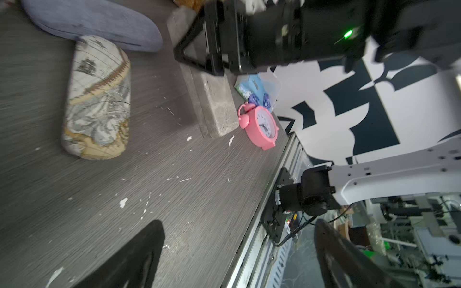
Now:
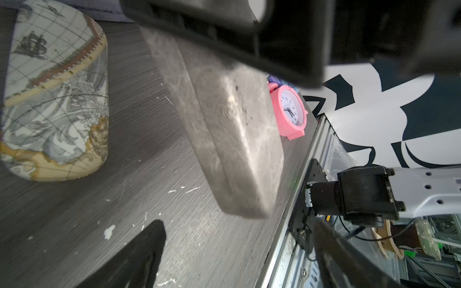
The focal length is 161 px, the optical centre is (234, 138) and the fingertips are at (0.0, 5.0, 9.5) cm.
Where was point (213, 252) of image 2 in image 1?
[199, 230]
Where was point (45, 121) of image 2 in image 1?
[93, 116]
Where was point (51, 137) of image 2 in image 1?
[96, 127]
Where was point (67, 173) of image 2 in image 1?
[103, 153]
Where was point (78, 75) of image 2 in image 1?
[114, 88]
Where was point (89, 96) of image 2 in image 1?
[120, 102]
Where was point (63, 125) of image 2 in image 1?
[104, 120]
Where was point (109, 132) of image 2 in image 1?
[129, 128]
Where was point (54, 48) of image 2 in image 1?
[100, 69]
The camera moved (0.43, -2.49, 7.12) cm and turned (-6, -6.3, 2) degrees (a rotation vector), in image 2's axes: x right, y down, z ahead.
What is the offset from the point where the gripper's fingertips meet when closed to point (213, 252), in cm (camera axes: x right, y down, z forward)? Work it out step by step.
In image 1: (199, 230)
Lens distortion: small
Without the rotation = (199, 230) rotated by (6, 6.3, -2) degrees = (221, 208)
Parallax in y = 208 − 252 = -44 px
Pixels from centre = 208 − 138 = 70 px
Depth = (focal length × move down − pixels from centre × move ahead) / parallax = (161 × (-2.49) − 70 × 7.12) / (-44) = (-400.89 − 498.4) / (-44) = -899.29 / (-44) = 20.4 cm
Right of the camera ≈ -2.8 cm
Down from the camera ≈ 13.5 cm
Offset = (right, down, depth) − fingertips = (-2.8, 13.5, 20.4) − (0.0, 5.0, 9.5) = (-2.8, 8.5, 10.9) cm
Is that point where the fingertips would close? no
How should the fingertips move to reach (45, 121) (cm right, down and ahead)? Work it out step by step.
In image 1: (93, 116)
Lens distortion: small
Without the rotation = (93, 116) rotated by (6, 6.3, -2) degrees = (119, 105)
Parallax in x = 119 − 45 = 74 px
Pixels from centre = 119 − 234 = -115 px
Depth = (focal length × move right − pixels from centre × move ahead) / parallax = (161 × 0.43 − (-115) × 7.12) / 74 = (69.23 − (-818.8)) / 74 = 888.03 / 74 = 12.0 cm
Right of the camera = (x − centre x) × depth / focal length = (45 − 234) × 12.0 / 161 = -14.1 cm
Down from the camera = (y − centre y) × depth / focal length = (121 − 138) × 12.0 / 161 = -1.3 cm
Offset = (right, down, depth) − fingertips = (-14.1, -1.3, 12.0) − (0.0, 5.0, 9.5) = (-14.1, -6.3, 2.5) cm
Is that point where the fingertips would close? no
